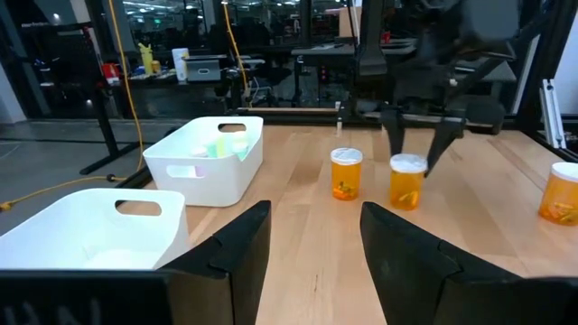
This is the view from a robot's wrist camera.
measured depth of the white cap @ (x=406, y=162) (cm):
39.0
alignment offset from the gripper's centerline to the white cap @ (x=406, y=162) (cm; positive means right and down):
+14.3, +7.5
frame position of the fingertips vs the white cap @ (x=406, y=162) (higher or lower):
lower
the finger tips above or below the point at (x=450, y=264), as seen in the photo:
above
